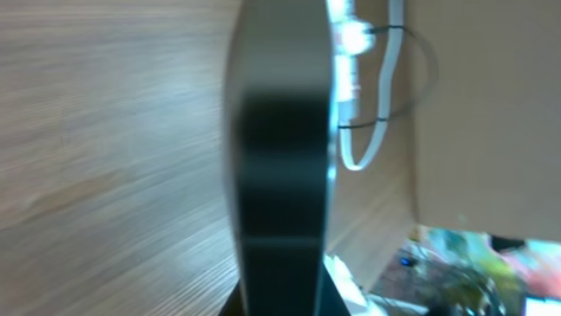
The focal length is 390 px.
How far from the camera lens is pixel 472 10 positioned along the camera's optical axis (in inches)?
30.36

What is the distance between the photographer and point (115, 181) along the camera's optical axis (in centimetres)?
32.4

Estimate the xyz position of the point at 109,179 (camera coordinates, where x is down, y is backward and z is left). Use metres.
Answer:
(0.017, -0.319, 0.141)

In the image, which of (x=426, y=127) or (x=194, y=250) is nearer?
(x=194, y=250)

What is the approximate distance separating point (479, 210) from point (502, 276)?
5.030 feet

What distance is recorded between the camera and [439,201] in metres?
0.94

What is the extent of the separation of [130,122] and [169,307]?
0.599 ft

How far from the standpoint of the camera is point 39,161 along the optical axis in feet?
0.91

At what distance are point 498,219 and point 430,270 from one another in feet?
5.16

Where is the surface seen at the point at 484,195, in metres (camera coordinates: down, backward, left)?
(0.087, -0.874, -0.470)

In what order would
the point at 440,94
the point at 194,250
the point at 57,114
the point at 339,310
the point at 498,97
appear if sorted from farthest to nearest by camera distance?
1. the point at 440,94
2. the point at 498,97
3. the point at 194,250
4. the point at 57,114
5. the point at 339,310

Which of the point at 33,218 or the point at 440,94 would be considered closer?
the point at 33,218

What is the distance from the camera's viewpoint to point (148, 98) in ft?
1.12

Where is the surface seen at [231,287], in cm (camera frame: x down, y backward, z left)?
(14.8, -44.8, 5.6)

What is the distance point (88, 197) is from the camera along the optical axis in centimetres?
30.6

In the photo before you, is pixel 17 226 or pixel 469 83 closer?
pixel 17 226

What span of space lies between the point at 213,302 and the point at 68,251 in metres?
0.18

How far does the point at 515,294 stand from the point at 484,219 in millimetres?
1524

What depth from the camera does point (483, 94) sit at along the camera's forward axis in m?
0.81

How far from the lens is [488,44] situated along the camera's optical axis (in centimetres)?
77.4

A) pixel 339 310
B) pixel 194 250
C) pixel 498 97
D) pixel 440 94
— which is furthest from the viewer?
pixel 440 94

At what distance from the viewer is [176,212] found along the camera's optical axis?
0.38m

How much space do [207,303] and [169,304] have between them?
0.171 ft
